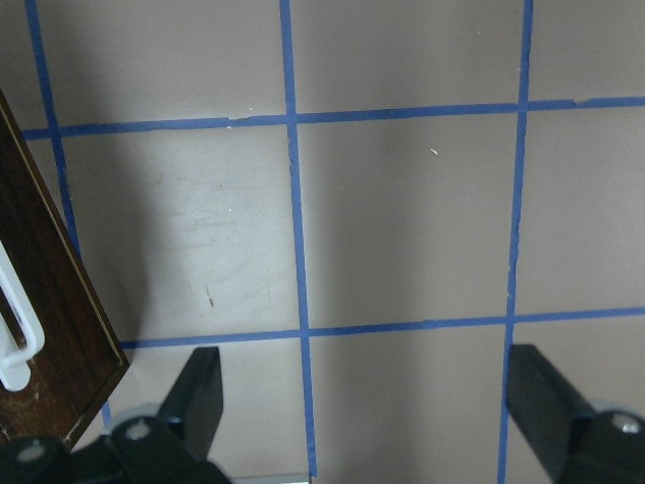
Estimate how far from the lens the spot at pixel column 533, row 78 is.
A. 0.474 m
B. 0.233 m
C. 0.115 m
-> A
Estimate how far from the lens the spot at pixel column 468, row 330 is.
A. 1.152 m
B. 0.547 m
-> B
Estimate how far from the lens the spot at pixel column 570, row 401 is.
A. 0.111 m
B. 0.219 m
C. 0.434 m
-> A
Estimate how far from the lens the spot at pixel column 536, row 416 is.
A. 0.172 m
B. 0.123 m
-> B
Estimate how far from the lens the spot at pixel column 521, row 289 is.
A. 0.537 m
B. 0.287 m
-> A
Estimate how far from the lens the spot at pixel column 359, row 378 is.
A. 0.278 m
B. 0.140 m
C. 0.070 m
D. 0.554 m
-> D
